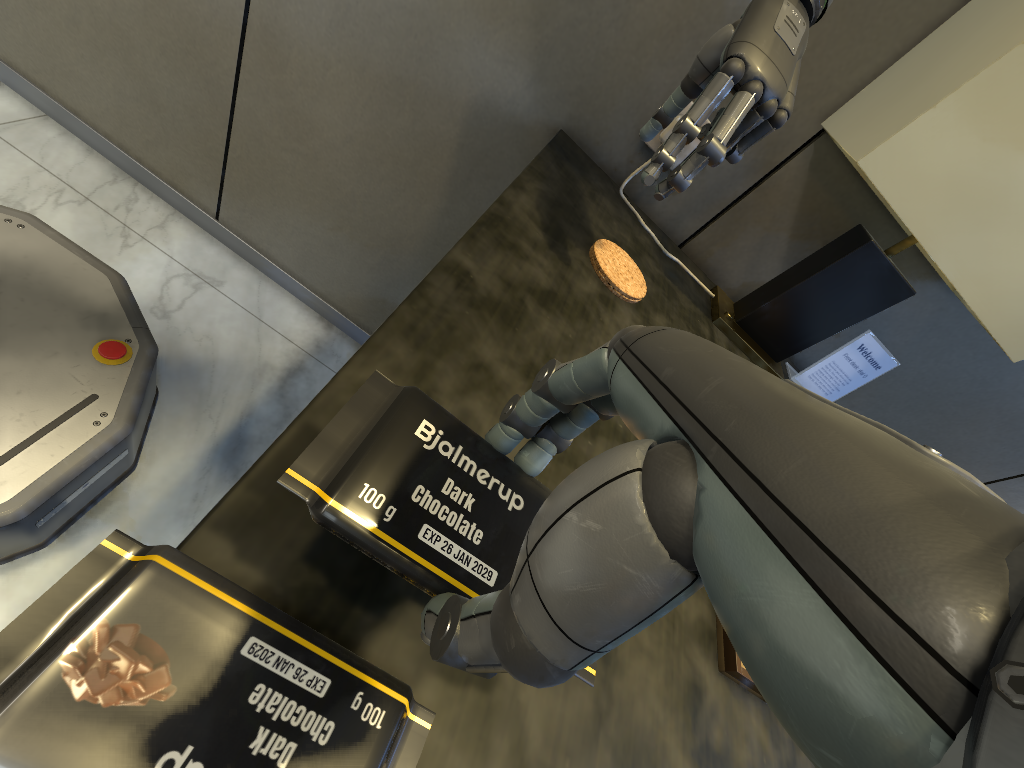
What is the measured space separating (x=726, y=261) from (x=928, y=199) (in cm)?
32.1

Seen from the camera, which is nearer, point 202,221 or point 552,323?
point 552,323

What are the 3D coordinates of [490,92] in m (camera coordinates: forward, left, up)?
(0.735, 0.037, 0.506)

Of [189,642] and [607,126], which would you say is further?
[607,126]

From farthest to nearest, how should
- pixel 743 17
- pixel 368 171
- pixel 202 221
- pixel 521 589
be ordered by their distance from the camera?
pixel 202 221, pixel 368 171, pixel 743 17, pixel 521 589

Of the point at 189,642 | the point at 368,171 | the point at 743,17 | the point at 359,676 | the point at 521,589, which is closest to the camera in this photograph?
the point at 521,589

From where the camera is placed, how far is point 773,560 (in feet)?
0.195

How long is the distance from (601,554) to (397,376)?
235 millimetres

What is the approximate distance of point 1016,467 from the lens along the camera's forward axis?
90.5cm

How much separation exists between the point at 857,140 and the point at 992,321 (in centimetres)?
30.2

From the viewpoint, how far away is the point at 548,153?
2.124 feet

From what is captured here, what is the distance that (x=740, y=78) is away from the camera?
0.376 m

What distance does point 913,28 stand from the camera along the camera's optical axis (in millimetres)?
545

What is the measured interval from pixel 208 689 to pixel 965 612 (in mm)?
222

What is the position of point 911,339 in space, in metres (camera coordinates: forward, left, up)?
(0.797, -0.752, 0.084)

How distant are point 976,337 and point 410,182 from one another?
3.640ft

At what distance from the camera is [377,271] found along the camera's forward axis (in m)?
1.071

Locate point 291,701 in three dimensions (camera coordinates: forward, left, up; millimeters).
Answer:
(174, 91, -131)

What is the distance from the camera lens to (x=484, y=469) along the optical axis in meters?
0.206

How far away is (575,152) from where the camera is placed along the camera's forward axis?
72.0cm

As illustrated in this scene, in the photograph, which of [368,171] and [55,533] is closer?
[55,533]

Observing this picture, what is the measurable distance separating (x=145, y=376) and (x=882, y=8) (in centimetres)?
118.2

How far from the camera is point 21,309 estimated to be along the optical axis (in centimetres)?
63.6
